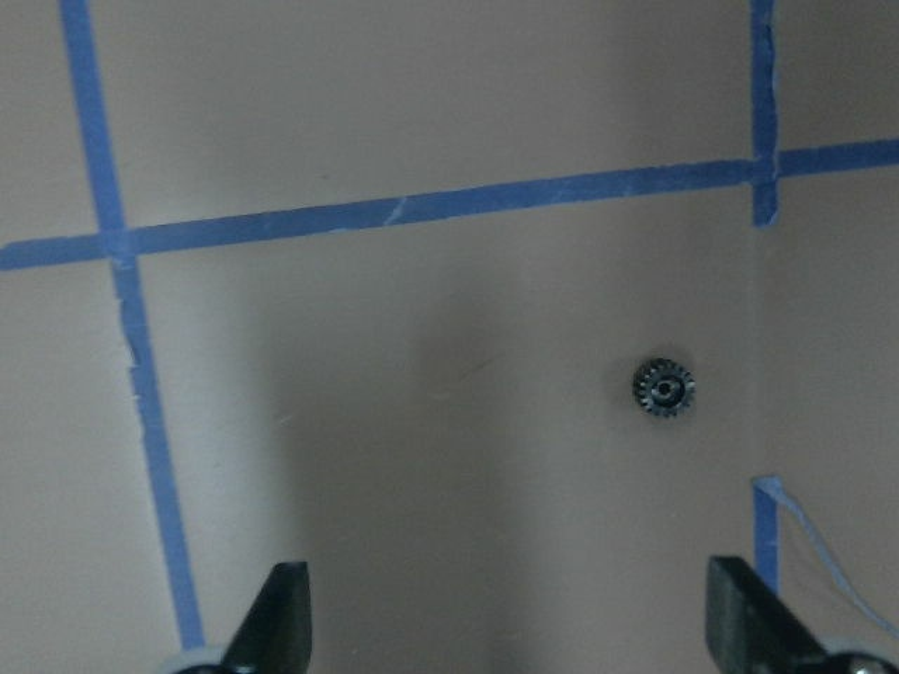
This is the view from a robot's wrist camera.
Q: What forward distance along the gripper's pointing direction separates the fingertips from the small black bearing gear at (663, 382) in meters?
A: ~0.100 m.
Q: Within 0.04 m, is the end effector aimed at the small black bearing gear at (663, 382)? Return a boolean.
A: False
